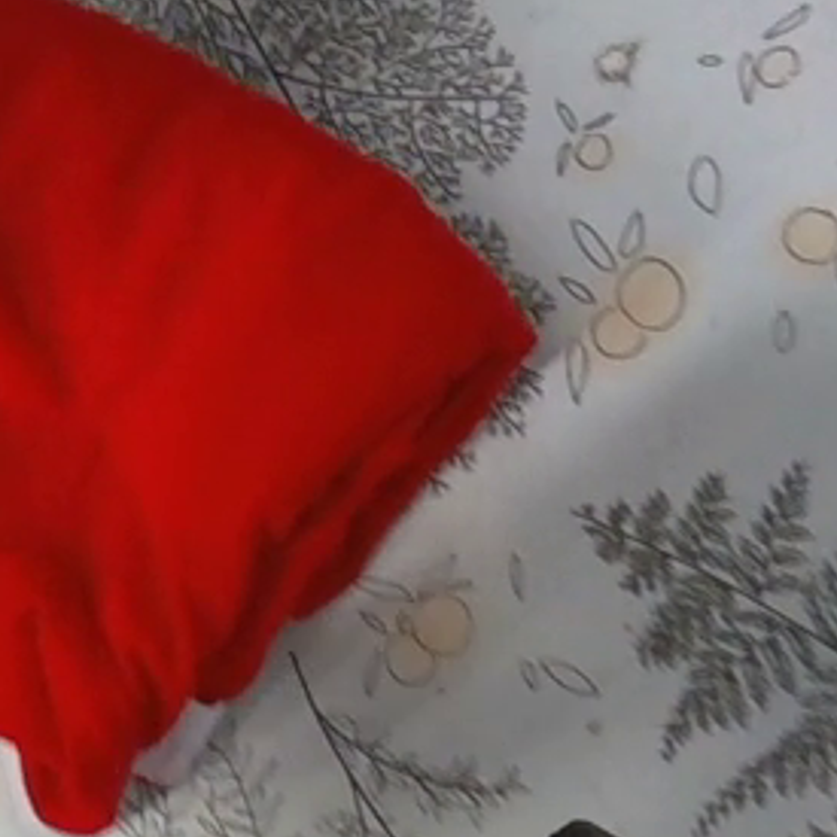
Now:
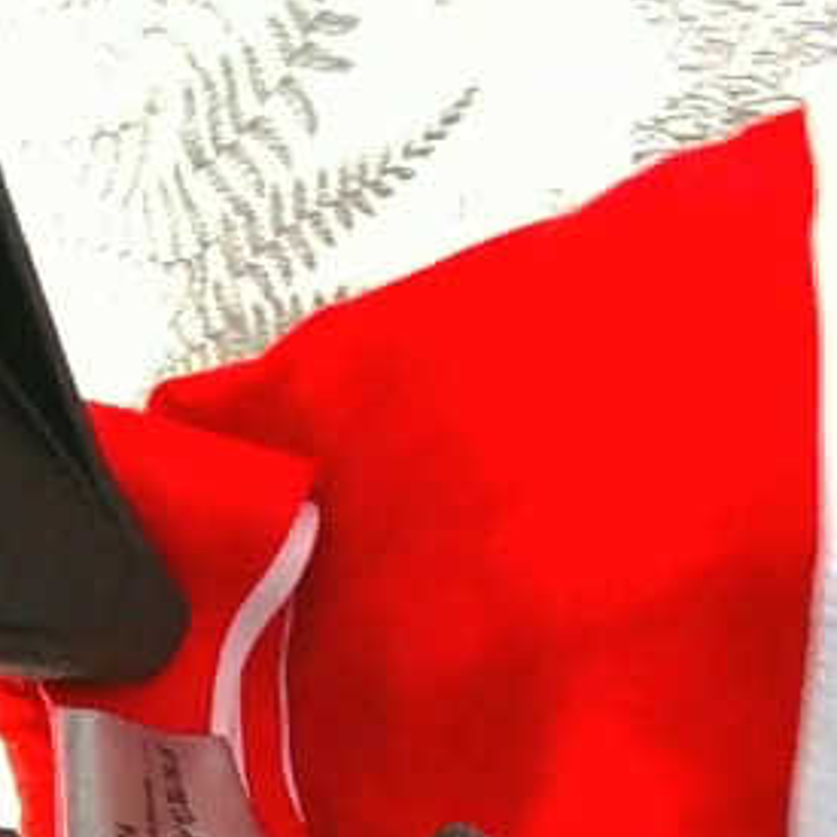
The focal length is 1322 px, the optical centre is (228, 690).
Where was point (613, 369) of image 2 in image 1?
hidden
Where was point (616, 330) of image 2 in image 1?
hidden
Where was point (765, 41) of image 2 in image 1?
hidden
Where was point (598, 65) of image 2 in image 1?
out of view
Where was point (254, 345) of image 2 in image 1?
out of view
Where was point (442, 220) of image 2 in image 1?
out of view
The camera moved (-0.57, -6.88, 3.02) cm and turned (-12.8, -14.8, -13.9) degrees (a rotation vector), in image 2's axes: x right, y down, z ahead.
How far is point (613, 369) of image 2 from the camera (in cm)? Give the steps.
Same point in image 1: hidden, so can't triangulate
Depth: about 17.1 cm
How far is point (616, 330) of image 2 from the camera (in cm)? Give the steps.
Same point in image 1: hidden, so can't triangulate
Depth: about 17.1 cm
